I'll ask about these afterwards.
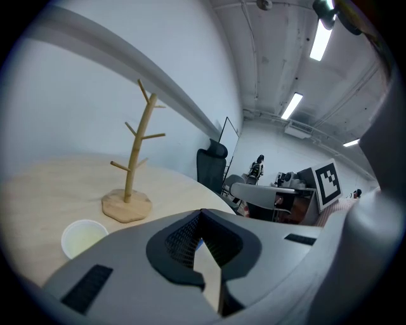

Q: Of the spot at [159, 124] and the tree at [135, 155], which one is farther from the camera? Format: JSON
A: {"value": "spot at [159, 124]"}
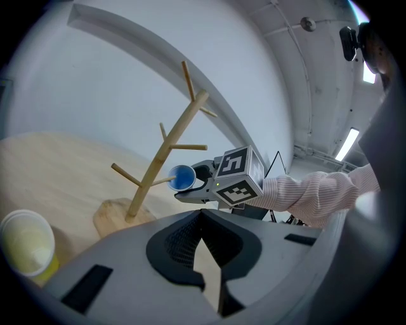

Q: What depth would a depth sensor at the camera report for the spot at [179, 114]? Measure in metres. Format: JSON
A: {"value_m": 0.70}
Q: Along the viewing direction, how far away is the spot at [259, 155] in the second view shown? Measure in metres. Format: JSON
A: {"value_m": 1.23}
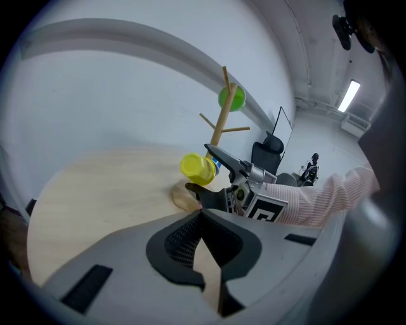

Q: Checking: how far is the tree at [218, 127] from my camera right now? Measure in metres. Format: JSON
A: {"value_m": 0.23}
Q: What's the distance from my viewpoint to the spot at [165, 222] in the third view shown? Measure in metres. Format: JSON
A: {"value_m": 0.08}
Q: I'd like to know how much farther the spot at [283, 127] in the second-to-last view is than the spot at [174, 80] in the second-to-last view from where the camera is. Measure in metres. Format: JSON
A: {"value_m": 0.89}
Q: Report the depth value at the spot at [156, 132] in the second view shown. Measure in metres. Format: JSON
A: {"value_m": 0.66}
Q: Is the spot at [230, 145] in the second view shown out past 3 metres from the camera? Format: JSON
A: {"value": false}
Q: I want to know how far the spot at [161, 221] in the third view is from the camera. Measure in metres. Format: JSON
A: {"value_m": 0.08}
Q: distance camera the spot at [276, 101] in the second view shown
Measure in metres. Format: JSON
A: {"value_m": 1.11}
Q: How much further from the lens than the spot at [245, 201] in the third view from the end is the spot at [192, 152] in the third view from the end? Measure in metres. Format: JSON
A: {"value_m": 1.41}
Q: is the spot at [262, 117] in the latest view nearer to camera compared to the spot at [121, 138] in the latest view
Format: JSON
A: {"value": false}
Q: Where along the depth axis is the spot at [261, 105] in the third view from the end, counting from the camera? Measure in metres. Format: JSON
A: {"value_m": 2.72}
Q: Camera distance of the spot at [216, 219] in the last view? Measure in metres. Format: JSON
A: {"value_m": 0.08}
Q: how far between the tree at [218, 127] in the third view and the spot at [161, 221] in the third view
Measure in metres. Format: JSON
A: {"value_m": 0.22}
